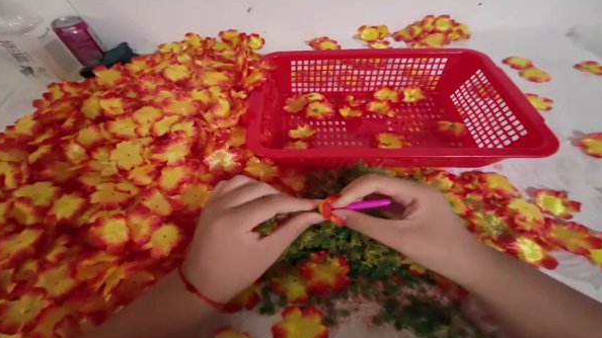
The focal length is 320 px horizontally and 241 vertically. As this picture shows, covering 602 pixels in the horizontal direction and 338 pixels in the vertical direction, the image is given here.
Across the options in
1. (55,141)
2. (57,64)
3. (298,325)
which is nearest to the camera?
(298,325)

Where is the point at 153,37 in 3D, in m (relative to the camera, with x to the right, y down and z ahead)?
(-0.308, -0.363, 0.592)

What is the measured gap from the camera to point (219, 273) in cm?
29.3

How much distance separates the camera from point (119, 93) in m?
0.416

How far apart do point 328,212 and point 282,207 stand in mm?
41

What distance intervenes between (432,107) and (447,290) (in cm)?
34.1

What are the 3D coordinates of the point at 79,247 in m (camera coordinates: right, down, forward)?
(-0.246, 0.114, 0.358)

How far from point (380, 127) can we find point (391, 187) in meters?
0.235

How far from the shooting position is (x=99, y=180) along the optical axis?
1.225 feet

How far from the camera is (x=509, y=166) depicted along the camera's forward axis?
18.38 inches

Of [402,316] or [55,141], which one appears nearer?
[402,316]

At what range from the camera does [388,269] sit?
1.221ft

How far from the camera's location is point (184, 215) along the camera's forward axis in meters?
0.356

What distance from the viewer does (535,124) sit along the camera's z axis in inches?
15.39

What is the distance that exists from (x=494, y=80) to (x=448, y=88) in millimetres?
88

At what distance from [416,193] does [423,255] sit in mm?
65

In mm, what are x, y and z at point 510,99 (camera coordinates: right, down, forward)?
(268, -121, 415)

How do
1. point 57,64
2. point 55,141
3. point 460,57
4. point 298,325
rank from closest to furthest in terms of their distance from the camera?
point 298,325
point 55,141
point 460,57
point 57,64

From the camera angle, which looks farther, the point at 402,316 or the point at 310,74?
the point at 310,74

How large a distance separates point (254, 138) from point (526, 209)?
343mm

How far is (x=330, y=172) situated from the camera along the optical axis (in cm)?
41.3

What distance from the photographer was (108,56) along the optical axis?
55.9cm

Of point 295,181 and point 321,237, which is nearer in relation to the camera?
point 321,237
